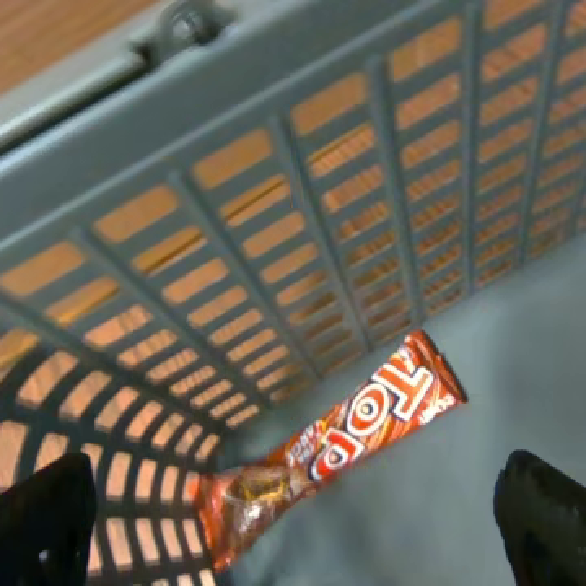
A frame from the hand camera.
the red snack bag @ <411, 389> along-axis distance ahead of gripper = 18.7cm
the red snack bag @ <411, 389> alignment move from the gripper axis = right 6.9cm, then down 11.7cm
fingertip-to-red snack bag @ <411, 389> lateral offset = right 6.9cm
